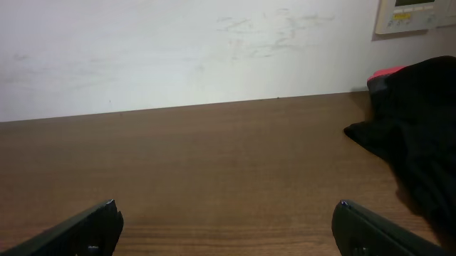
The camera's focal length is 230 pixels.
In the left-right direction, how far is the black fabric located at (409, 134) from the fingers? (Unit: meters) Centering the tool tip on the black fabric located at (409, 134) calls for a sideways translation of 0.276 meters right.
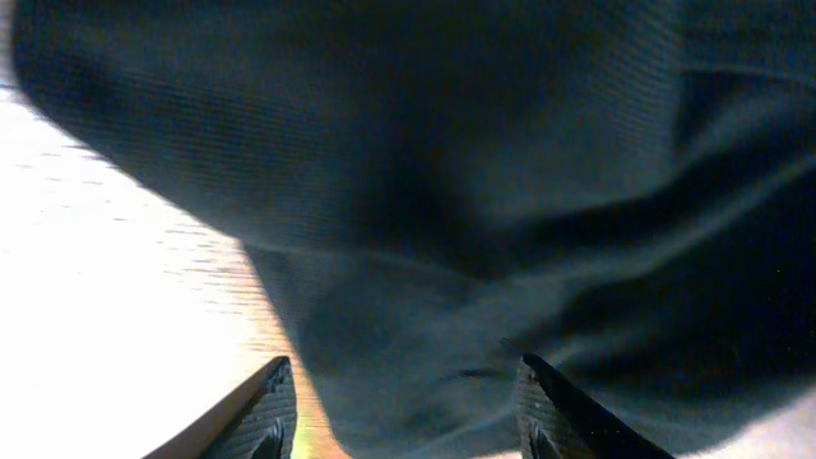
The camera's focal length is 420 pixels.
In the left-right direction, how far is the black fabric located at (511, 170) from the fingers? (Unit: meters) Centering the tool tip on the black fabric located at (511, 170) calls for a sideways translation of 0.023 meters right.
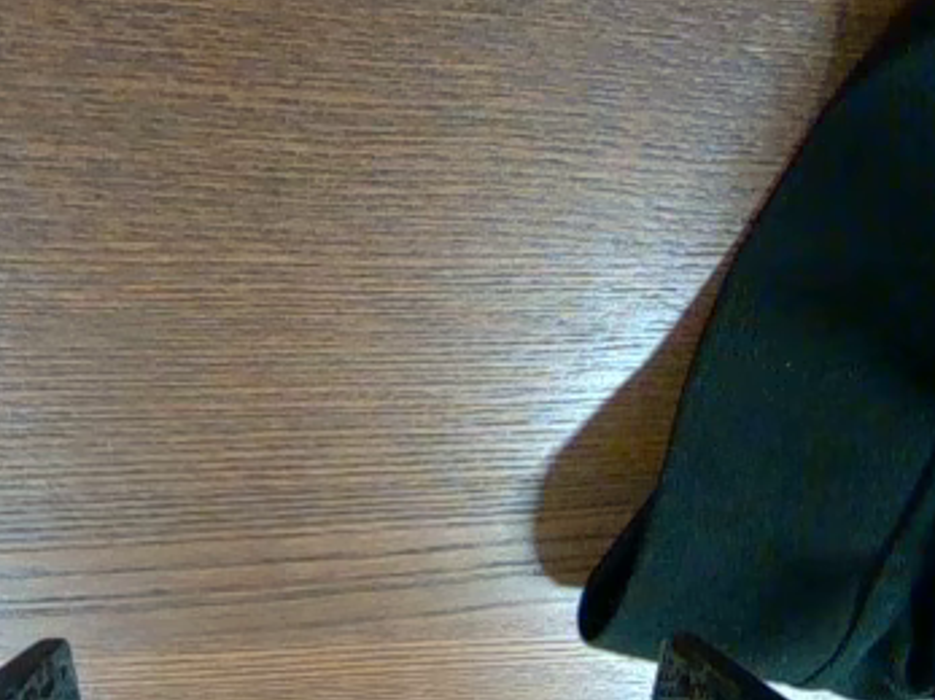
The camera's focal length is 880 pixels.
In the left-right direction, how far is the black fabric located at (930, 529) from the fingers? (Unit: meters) Centering the tool tip on the black fabric located at (930, 529) calls for a sideways translation of 0.136 meters right.
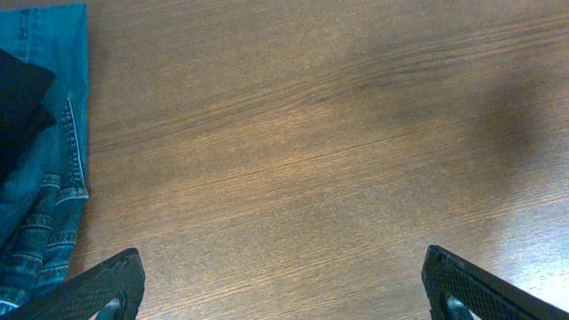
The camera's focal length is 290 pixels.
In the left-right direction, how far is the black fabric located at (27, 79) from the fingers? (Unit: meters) Centering the tool tip on the black fabric located at (27, 79) calls for a sideways translation of 0.251 meters left.
